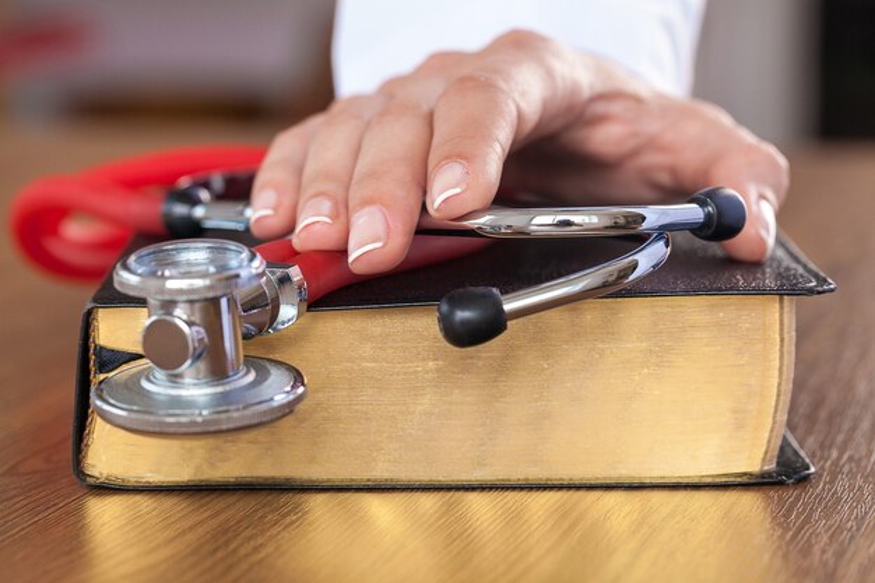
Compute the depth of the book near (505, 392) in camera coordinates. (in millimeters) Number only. 454
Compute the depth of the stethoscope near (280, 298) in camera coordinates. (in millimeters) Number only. 437
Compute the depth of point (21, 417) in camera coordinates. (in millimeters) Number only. 521
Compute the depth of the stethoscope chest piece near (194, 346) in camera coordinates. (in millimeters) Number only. 415
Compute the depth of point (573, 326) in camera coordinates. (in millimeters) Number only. 452
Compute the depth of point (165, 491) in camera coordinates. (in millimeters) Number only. 455
